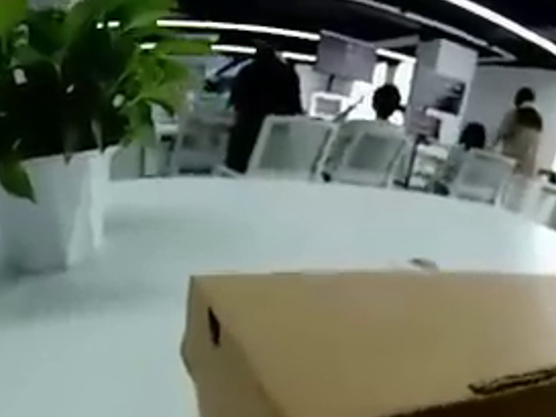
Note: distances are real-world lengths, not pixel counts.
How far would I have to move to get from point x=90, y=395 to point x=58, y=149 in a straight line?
0.26 m
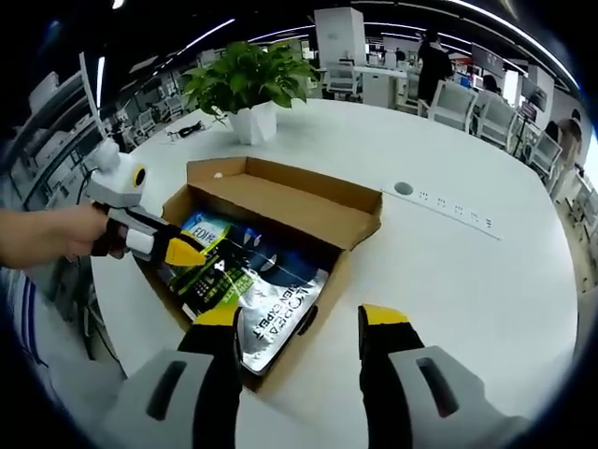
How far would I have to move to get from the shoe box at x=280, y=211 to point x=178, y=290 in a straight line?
0.17 m
